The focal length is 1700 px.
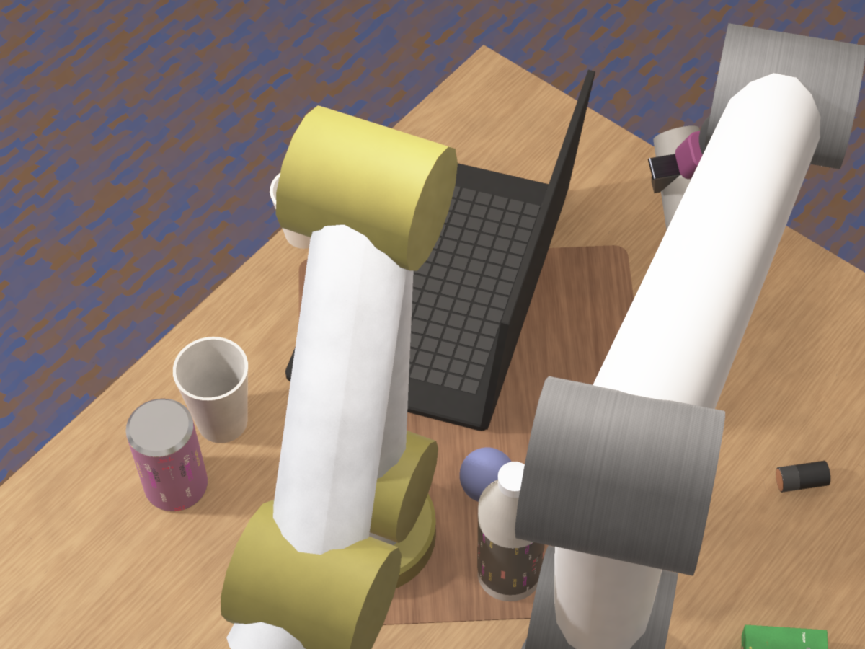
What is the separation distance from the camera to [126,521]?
1.738m

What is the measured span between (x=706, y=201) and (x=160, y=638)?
2.394 feet

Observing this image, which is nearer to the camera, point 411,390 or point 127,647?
point 127,647

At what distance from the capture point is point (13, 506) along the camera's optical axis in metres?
1.749

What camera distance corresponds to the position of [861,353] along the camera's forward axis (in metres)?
1.839

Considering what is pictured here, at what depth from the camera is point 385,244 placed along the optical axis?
4.231 ft

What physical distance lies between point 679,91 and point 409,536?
1563mm

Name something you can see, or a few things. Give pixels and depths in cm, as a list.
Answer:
- bottle [498, 544]: 158.3 cm
- can [167, 454]: 164.5 cm

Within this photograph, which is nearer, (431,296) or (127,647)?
(127,647)

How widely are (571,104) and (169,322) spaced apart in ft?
3.208

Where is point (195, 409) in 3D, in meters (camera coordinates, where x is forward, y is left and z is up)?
(1.722, 0.240, -0.086)

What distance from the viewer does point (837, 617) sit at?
5.472ft

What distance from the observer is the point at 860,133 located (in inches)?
117.19

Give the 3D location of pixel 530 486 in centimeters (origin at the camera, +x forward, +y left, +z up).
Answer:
(106.4, -6.1, -10.1)

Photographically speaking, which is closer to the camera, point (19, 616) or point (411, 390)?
point (19, 616)

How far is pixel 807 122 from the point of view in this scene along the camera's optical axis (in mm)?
1392

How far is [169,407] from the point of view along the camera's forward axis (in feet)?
5.479

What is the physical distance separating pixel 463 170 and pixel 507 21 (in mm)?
1230
